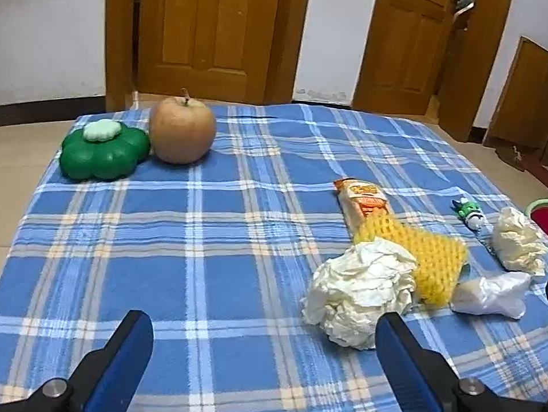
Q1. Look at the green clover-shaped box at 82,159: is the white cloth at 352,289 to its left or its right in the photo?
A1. right

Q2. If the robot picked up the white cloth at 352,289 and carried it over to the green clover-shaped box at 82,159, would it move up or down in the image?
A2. up

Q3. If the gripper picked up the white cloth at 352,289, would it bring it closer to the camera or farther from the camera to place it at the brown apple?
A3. farther

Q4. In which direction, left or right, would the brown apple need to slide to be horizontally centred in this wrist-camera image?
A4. right

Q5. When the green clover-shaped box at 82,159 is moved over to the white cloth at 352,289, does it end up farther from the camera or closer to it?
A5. closer

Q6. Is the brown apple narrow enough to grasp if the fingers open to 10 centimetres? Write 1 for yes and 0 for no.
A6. 1

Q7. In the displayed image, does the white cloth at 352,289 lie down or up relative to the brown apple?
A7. down

